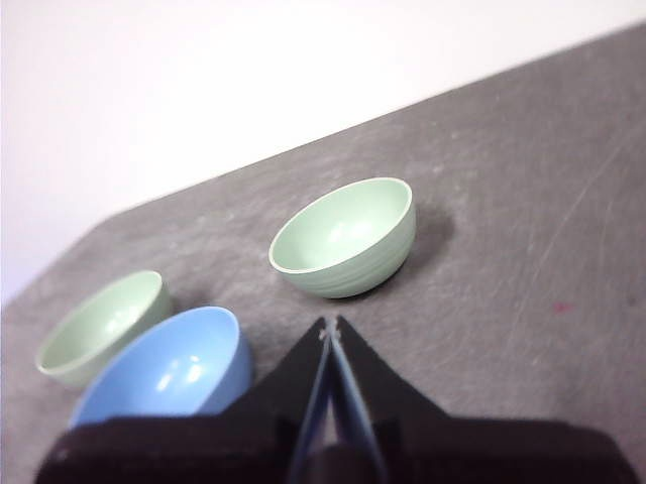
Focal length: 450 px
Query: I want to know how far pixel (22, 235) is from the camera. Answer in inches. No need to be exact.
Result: 43 in.
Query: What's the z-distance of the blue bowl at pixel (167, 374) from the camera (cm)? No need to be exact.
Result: 39 cm.
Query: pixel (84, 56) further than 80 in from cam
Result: No.
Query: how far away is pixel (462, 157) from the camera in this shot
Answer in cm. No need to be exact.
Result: 51 cm.
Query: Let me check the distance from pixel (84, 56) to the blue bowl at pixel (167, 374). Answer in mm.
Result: 695 mm.
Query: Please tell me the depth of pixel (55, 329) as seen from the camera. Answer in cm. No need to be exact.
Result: 65 cm.
